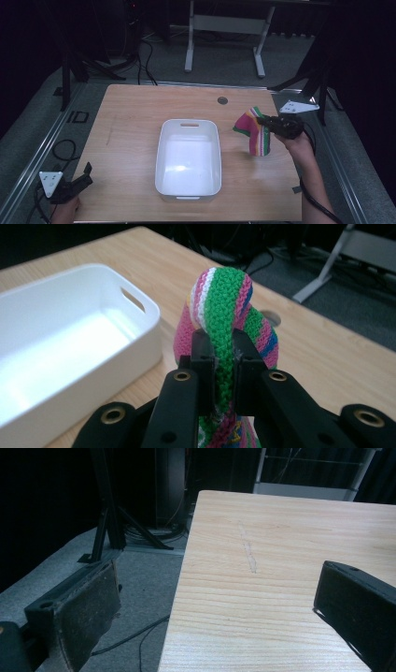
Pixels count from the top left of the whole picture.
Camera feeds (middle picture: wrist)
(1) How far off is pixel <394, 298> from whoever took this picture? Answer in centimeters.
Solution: 147.5
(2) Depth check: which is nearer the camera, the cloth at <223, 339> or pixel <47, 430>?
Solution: cloth at <223, 339>
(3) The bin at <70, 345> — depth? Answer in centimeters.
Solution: 34.7
